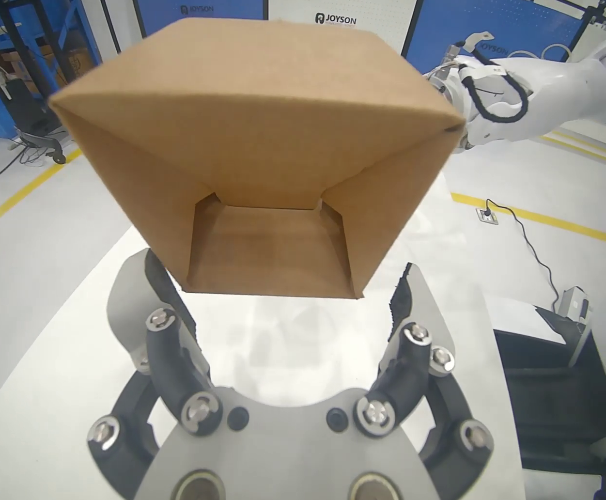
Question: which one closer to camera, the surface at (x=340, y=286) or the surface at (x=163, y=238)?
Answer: surface at (x=163, y=238)

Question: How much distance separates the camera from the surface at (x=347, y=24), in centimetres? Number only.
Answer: 218.4

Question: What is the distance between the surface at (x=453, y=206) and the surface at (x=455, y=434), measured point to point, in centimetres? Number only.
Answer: 56.9

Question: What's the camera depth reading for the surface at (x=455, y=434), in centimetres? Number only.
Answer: 6.3

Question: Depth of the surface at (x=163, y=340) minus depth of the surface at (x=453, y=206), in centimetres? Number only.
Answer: -45.9

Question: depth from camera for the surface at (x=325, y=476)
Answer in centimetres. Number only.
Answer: 4.6

